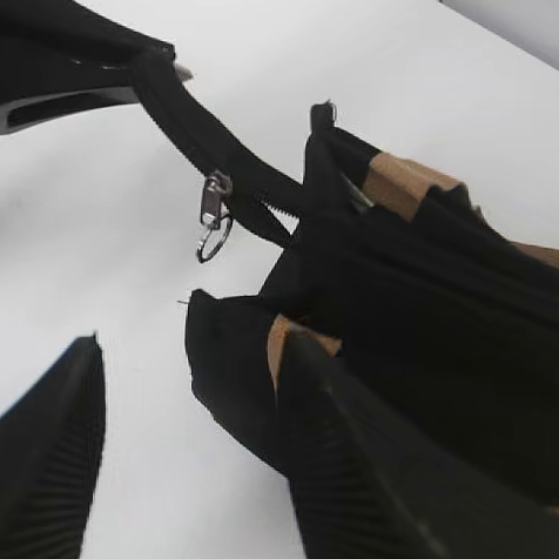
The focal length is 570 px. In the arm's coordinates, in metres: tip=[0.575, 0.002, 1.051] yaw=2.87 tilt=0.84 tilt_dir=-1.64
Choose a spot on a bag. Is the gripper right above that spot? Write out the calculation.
Bag: at (430, 305)
Where the gripper would land: (280, 459)
Gap right in the picture ≈ 0.068 m
Gap up in the picture ≈ 0.040 m
Picture right, in the arm's axes = (cos(yaw), sin(yaw)) = (cos(2.87), sin(2.87)) = (-0.963, 0.268)
Picture up, in the arm's axes = (-sin(yaw), cos(yaw)) = (-0.268, -0.963)
Move = gap right × picture right + gap up × picture up = 0.068 × (-0.963, 0.268) + 0.040 × (-0.268, -0.963) = (-0.076, -0.020) m
Goal = tip + move = (0.575, 0.002) + (-0.076, -0.020) = (0.499, -0.018) m
Length of the move = √((-0.076)² + (-0.020)²) = 0.079 m
Lined up (within 0.02 m)? 0.079 ≥ 0.02, so no
